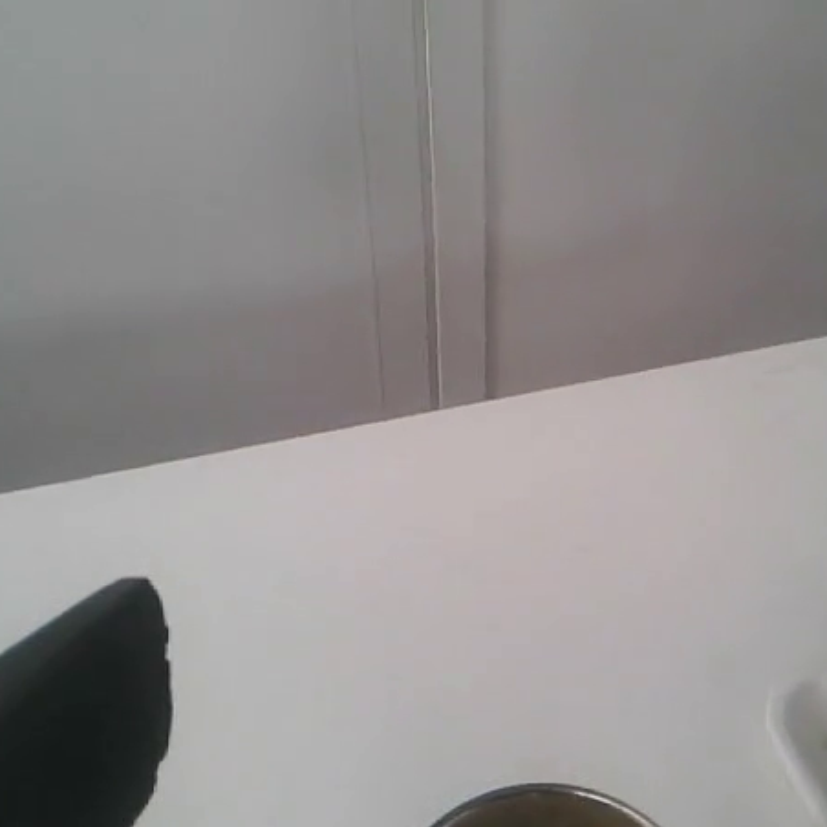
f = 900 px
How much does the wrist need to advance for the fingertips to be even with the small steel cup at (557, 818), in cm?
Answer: 6.0 cm
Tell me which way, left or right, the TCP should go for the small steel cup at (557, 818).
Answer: Right
